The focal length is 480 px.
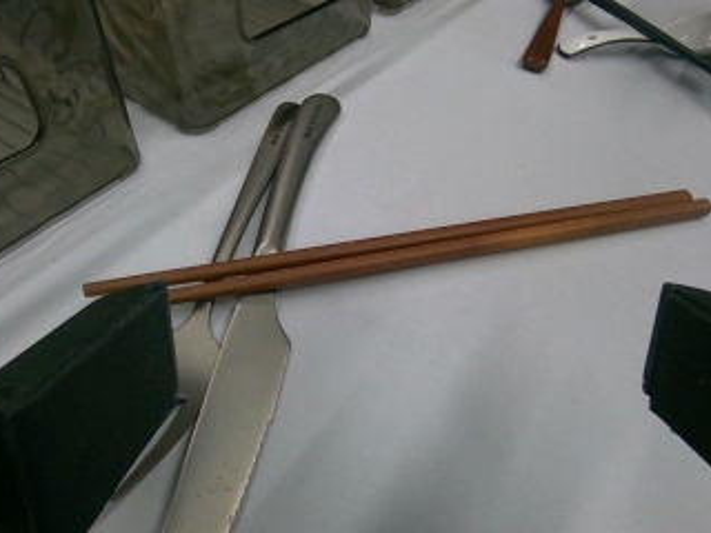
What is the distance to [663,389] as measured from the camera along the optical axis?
8.1 cm

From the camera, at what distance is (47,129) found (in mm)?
163

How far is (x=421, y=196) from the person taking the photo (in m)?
0.21

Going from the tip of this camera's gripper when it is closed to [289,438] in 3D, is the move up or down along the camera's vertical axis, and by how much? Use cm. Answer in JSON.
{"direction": "down", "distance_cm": 4.2}

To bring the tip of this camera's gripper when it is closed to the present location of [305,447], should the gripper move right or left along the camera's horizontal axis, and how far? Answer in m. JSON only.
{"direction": "left", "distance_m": 0.027}

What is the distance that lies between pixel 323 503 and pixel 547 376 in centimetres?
8.3

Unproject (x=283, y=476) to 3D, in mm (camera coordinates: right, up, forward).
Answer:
(-20, -58, 133)

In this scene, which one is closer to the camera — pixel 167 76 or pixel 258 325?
pixel 258 325

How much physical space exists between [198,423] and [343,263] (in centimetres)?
7.0

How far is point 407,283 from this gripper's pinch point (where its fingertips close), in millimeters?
66

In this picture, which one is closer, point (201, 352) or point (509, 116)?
point (201, 352)

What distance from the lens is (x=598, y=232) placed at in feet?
0.66

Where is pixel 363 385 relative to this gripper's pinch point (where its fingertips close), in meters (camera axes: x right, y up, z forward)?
(-0.010, -0.030, 0.038)

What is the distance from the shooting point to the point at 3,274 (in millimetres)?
167

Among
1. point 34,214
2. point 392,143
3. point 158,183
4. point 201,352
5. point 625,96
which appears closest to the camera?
point 201,352

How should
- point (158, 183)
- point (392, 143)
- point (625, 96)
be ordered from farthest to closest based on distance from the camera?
1. point (625, 96)
2. point (392, 143)
3. point (158, 183)

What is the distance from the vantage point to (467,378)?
0.513 ft

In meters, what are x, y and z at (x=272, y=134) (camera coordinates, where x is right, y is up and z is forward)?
(-0.038, 0.060, 0.220)

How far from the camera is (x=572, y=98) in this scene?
10.82 inches

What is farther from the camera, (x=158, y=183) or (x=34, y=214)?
(x=158, y=183)

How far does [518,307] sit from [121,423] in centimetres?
14.2

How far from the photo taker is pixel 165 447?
0.13m

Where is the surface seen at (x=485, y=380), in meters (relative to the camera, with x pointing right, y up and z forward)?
(0.043, -0.037, 0.156)

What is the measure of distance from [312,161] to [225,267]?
7.6 centimetres

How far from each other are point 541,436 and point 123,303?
125 millimetres

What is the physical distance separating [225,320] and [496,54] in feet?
0.81

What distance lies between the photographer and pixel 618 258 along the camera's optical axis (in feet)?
0.65
